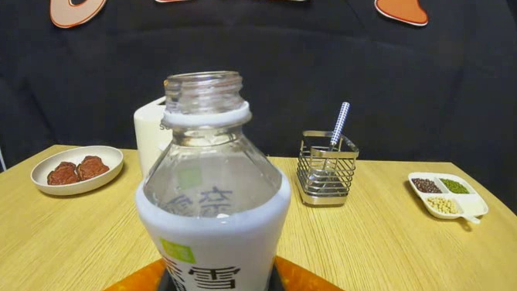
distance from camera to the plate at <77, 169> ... 42.0 cm
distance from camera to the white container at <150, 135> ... 26.9 cm
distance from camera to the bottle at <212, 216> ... 7.6 cm
